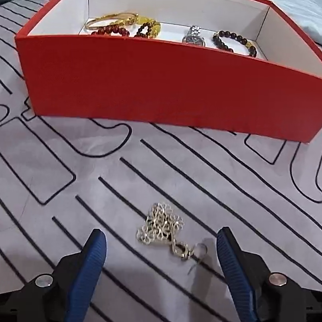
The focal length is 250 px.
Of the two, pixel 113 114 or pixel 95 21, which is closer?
pixel 113 114

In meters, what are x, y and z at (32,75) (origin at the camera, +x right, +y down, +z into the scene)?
(-0.080, -0.054, 0.132)

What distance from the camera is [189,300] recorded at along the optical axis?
112mm

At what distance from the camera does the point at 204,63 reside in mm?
129

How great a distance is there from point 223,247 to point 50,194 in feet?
0.326

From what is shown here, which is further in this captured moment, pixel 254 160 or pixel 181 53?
pixel 254 160

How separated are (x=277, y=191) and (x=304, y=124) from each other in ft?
0.200

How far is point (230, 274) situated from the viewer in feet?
0.309

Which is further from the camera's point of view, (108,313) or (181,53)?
(181,53)

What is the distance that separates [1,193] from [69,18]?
17.2cm

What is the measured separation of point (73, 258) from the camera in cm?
9.0

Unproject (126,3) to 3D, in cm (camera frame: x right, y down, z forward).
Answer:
(-4.1, -18.9, 25.0)

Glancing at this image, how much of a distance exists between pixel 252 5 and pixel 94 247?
0.309 m

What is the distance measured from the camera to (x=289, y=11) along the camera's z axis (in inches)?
13.50

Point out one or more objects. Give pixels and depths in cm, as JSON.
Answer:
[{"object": "red box", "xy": [180, 97], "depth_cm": 15.1}, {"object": "watch", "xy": [194, 36], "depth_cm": 22.9}]

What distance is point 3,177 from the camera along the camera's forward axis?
131mm

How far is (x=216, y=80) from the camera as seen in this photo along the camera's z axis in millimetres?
139

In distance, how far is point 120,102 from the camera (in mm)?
155
